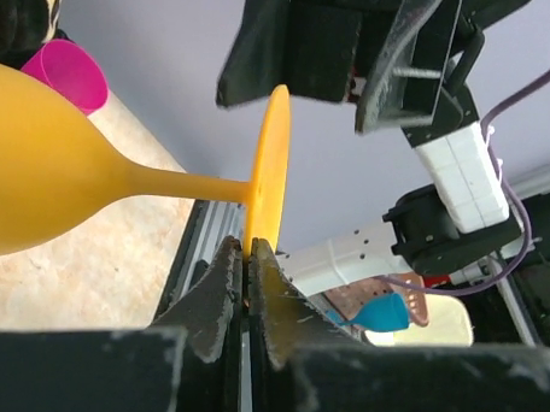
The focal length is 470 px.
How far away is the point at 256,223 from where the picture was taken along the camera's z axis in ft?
0.474

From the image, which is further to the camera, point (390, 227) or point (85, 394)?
point (390, 227)

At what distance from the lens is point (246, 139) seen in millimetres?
895

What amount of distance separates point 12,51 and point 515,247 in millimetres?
671

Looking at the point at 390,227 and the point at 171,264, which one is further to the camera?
the point at 171,264

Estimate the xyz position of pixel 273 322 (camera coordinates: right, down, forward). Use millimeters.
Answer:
(0, 20, 83)

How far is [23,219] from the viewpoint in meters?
0.153

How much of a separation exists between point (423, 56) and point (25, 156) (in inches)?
7.34

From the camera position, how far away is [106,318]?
0.595m

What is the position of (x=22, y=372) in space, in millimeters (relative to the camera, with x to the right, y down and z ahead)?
(-18, 12, 32)

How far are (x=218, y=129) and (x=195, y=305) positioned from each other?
2.665 feet

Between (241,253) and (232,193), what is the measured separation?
0.035 metres

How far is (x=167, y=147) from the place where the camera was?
0.893m

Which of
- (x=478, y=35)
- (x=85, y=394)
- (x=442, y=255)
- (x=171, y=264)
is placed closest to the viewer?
(x=85, y=394)

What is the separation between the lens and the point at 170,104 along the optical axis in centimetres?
84.8

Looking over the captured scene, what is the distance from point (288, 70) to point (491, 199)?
307 mm

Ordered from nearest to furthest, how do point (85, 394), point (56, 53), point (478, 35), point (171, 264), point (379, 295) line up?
point (85, 394), point (478, 35), point (56, 53), point (171, 264), point (379, 295)

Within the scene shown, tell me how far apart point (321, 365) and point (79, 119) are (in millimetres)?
153

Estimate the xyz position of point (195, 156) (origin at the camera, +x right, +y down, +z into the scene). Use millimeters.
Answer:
(-157, -99, 925)

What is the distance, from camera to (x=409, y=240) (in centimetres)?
55.6

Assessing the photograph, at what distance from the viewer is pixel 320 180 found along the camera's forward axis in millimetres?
927

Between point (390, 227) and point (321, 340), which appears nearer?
point (321, 340)

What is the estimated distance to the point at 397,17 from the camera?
0.661 ft
